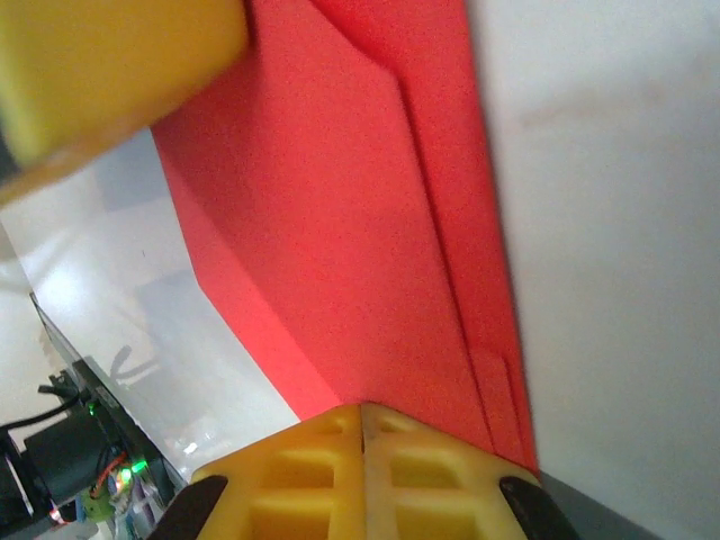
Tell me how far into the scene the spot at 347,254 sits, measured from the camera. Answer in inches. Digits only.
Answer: 3
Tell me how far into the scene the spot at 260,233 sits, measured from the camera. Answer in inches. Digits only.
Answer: 4
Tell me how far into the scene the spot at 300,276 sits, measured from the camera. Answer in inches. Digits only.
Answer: 4
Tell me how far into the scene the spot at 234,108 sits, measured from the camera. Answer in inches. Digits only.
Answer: 3
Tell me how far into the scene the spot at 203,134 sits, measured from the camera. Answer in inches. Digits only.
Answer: 4
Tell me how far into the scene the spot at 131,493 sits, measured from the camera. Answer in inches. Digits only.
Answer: 15
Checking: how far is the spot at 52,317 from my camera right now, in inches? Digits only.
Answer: 20
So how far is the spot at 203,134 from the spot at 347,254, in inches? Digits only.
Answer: 2
